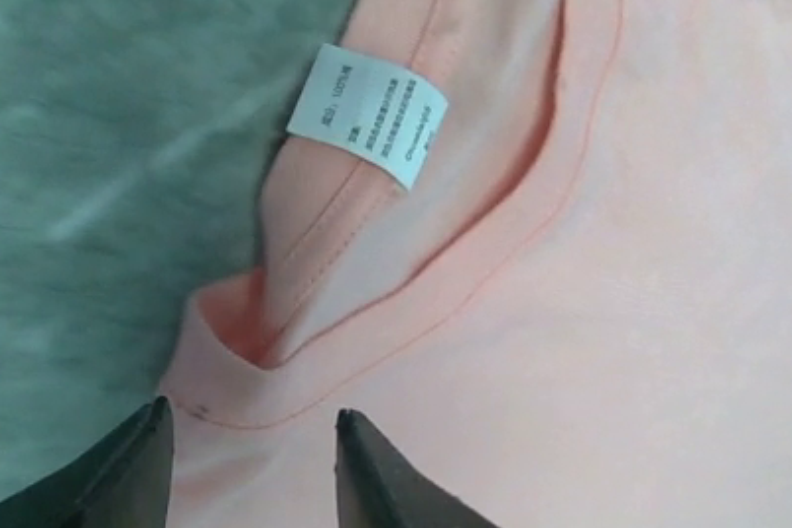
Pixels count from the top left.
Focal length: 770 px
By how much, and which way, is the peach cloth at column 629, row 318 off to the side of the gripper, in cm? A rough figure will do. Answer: 12 centimeters to the right
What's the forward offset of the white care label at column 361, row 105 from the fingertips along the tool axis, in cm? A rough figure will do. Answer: Around 8 centimeters
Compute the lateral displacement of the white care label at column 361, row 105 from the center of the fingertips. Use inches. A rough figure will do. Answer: 1 inch to the right
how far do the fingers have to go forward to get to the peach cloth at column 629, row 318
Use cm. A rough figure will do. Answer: Around 9 centimeters
